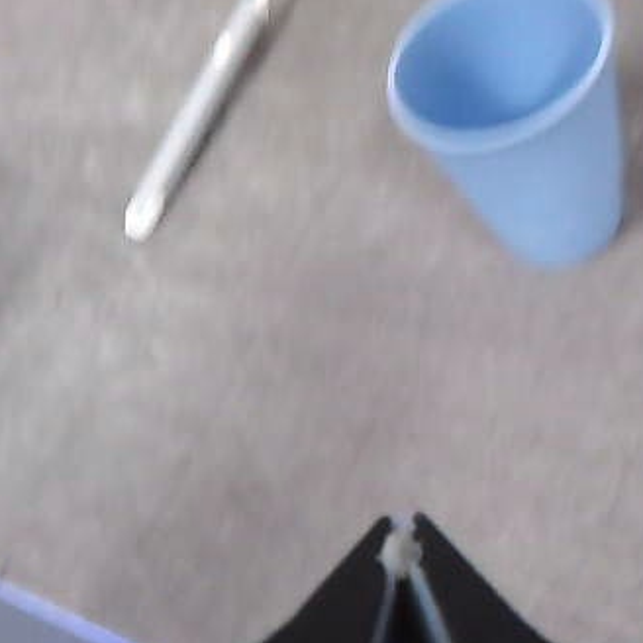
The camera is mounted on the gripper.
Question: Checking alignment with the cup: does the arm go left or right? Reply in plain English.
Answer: For the cup, it's right.

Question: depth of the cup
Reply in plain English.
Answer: I'd estimate 36.1 cm.

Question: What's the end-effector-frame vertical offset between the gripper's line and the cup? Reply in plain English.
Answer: Shift 5.7 cm up to line up.

